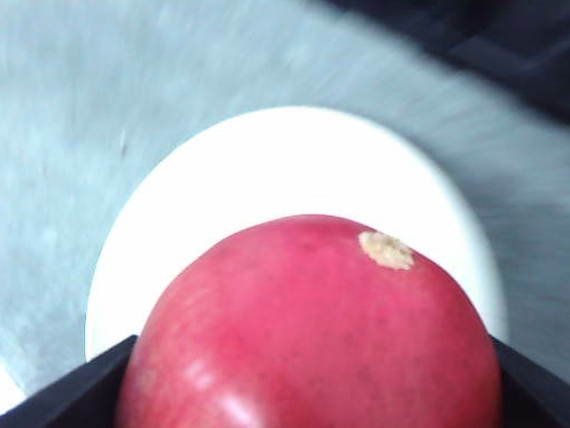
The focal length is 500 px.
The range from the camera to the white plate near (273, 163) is 271 mm.
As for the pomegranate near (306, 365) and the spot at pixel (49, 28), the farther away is the spot at pixel (49, 28).
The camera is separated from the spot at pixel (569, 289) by 211 mm.
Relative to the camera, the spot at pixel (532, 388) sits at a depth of 91 mm.
